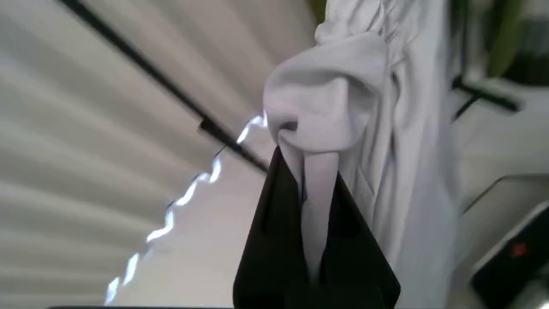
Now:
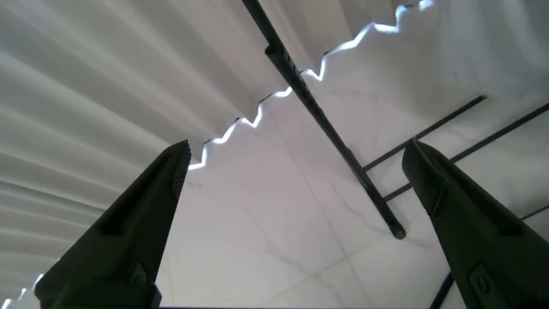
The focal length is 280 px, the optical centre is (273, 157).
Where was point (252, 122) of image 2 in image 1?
[208, 179]
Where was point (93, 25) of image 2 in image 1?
[33, 119]
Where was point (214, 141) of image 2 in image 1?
[178, 203]
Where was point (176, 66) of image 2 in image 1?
[125, 140]
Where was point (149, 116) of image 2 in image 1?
[105, 193]
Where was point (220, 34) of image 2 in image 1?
[163, 103]
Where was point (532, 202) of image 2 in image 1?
[466, 201]
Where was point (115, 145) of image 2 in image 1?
[72, 230]
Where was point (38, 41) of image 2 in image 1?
out of view
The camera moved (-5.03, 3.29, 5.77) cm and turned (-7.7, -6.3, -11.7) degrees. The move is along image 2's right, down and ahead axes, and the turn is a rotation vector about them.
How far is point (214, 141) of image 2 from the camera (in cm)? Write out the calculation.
In image 1: (178, 203)
Lens distortion: small
Corrected for the turn = (178, 203) rotated by (7.7, 6.3, 11.7) degrees = (208, 148)
Disparity in y = 148 − 141 = 7 px, too small to triangulate
Depth by eye ≈ 158.1 cm
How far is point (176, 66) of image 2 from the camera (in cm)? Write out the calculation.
In image 1: (125, 140)
Lens distortion: small
Corrected for the turn = (125, 140) rotated by (7.7, 6.3, 11.7) degrees = (169, 78)
Disparity in y = 78 − 66 = 12 px
Pixels from centre = 78 − 157 = -79 px
Depth = (focal length × move down − pixels from centre × move ahead) ÷ disparity = (280 × 3.29 − (-79) × 5.77) ÷ 12 = (921.2 − (-455.83)) ÷ 12 = 1377.03 ÷ 12 = 114.8 cm
